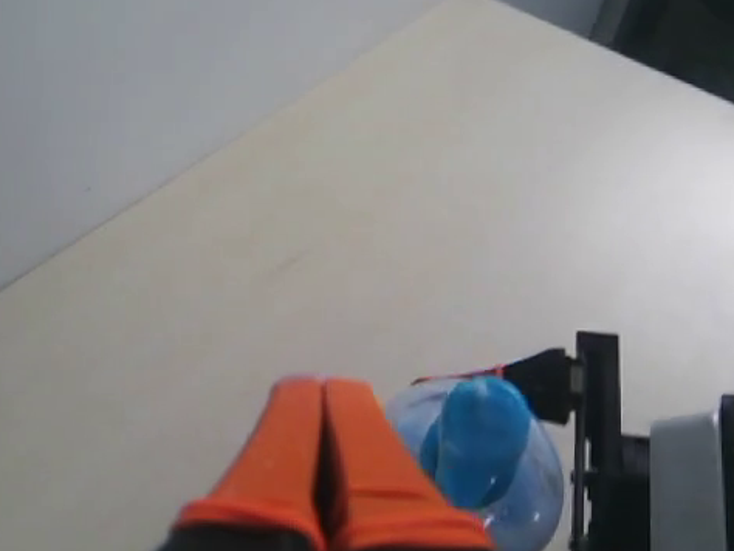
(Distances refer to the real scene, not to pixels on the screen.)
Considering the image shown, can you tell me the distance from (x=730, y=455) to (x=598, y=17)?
1257 mm

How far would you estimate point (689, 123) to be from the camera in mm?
759

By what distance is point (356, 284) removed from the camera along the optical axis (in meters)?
0.60

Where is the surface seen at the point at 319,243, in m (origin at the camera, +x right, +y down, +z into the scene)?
(-0.039, -0.026, 0.624)

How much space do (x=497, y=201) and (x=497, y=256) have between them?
6.3 centimetres

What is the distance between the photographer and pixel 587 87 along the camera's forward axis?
78.5 cm

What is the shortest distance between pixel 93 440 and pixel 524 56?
0.57m

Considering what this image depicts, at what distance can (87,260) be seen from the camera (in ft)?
1.95

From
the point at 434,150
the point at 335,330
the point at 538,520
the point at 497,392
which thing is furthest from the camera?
the point at 434,150

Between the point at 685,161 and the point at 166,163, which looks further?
the point at 685,161

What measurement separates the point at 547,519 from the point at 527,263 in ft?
0.98

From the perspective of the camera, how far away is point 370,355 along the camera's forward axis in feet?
1.84

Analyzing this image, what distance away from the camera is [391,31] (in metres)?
0.81

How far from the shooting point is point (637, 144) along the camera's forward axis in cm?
73.3

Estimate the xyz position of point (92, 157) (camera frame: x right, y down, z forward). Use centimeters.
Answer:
(-20.5, -8.8, 55.6)

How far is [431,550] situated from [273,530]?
0.051 feet

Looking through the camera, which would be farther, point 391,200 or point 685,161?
point 685,161

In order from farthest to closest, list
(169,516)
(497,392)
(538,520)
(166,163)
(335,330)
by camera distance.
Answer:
(166,163), (335,330), (169,516), (538,520), (497,392)

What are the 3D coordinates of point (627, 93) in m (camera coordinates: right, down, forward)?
(0.262, -0.184, 0.782)

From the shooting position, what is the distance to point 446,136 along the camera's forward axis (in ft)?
2.36

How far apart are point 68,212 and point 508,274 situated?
13.71 inches

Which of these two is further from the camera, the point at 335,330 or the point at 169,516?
the point at 335,330

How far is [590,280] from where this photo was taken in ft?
2.05
